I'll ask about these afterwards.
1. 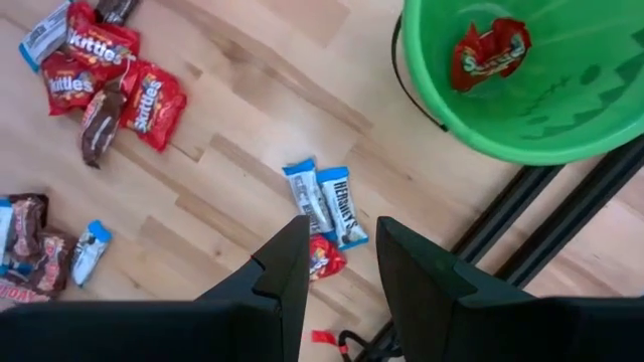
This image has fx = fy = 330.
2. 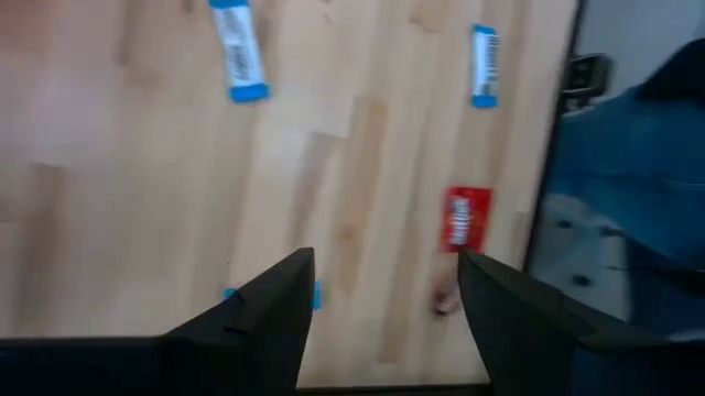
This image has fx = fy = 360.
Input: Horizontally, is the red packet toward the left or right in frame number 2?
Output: Right.
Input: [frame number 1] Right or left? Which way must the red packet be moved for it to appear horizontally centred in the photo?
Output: Left.
